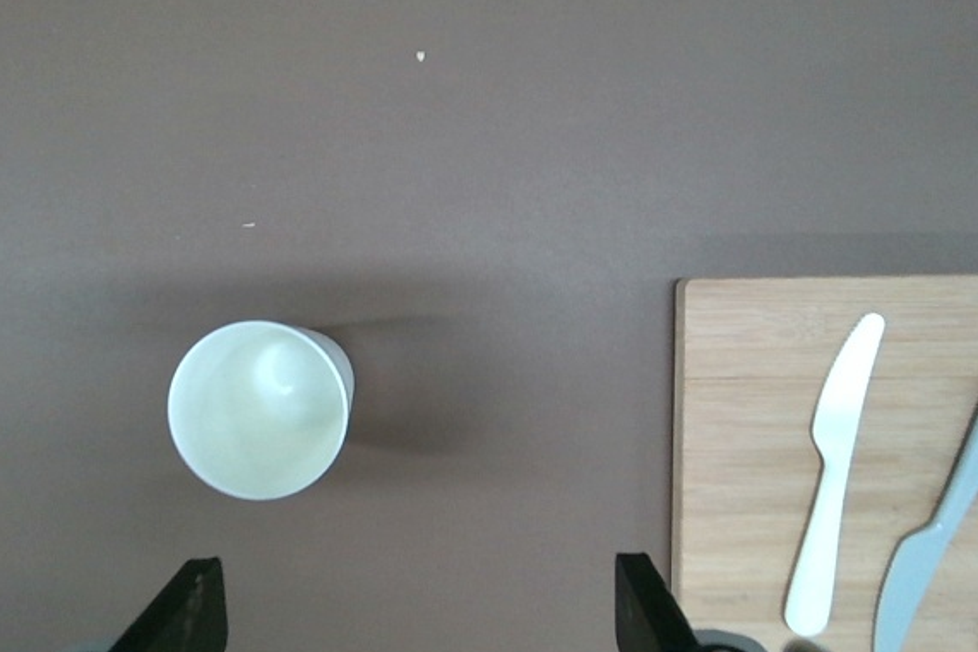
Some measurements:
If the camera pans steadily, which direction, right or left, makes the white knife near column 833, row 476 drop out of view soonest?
Left
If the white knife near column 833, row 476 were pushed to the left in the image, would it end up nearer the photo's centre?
Yes
